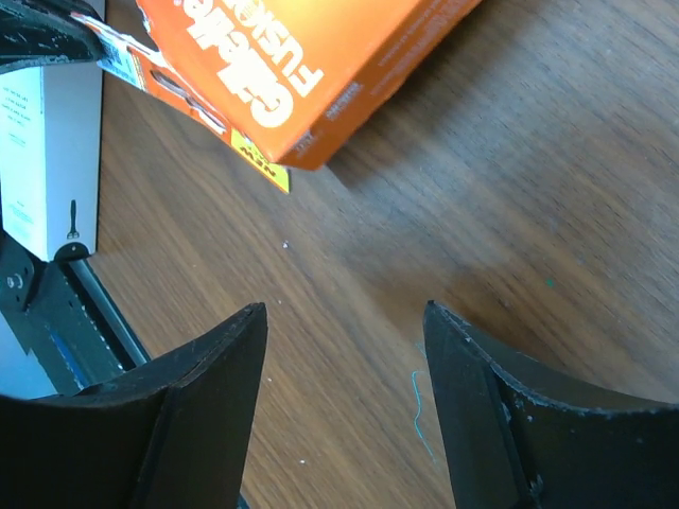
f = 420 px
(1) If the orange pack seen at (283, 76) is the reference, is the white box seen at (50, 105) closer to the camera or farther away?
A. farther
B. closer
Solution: A
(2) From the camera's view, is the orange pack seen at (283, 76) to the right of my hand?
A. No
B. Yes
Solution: A
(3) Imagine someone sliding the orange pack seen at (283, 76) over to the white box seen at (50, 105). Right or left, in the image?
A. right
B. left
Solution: B
